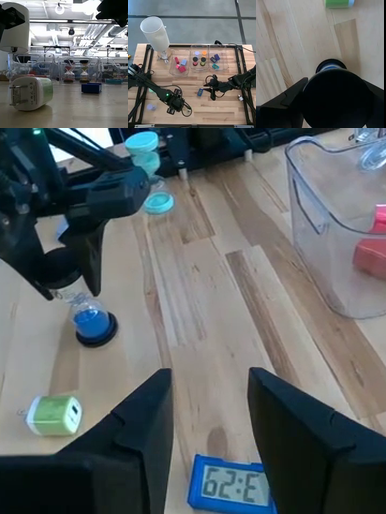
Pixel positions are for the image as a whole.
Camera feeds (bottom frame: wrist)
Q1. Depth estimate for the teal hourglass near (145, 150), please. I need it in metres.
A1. approximately 0.440 m

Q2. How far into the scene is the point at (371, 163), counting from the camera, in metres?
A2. approximately 0.430 m

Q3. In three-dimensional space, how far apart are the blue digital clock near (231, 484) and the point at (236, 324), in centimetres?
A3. approximately 15.3 cm

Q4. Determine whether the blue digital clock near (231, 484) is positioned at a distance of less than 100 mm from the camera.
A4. no

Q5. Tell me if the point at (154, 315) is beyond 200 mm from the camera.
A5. yes

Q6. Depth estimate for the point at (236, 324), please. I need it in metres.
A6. approximately 0.348 m

